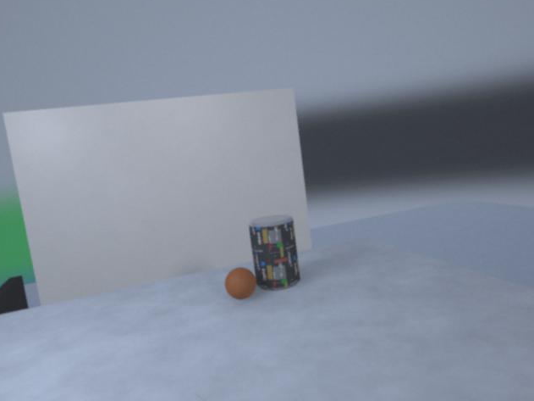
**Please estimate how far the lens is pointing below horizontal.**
approximately 7 degrees

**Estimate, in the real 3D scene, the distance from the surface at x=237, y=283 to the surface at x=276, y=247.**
approximately 83 mm

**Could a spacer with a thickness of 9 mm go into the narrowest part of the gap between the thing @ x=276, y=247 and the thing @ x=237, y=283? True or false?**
true

